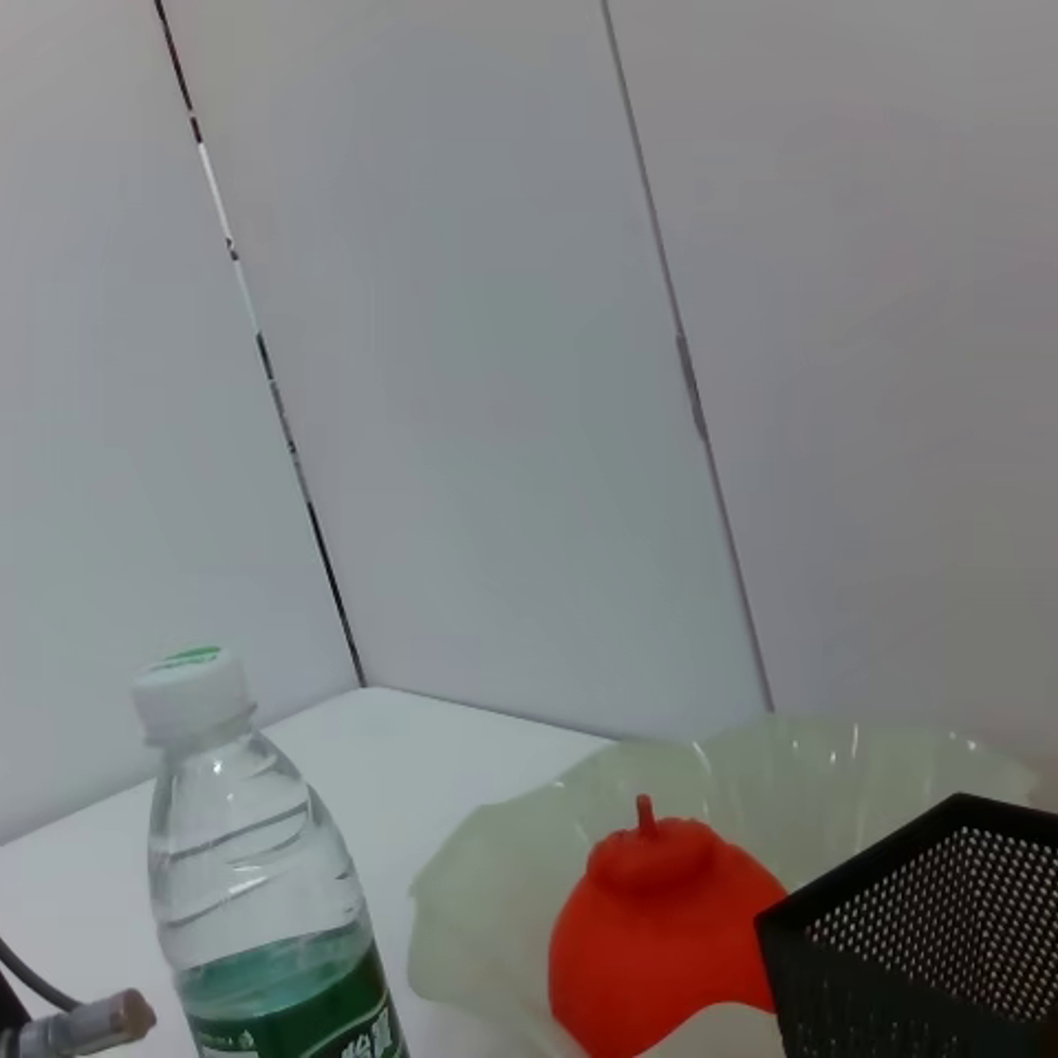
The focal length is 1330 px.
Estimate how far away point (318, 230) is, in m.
0.806
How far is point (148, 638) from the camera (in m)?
0.895
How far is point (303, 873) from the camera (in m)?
0.382
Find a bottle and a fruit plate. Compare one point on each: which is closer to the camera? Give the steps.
Bottle: pixel (254, 884), depth ~ 37.7 cm
Fruit plate: pixel (854, 781), depth ~ 51.4 cm
Depths: 37.7 < 51.4
Answer: bottle
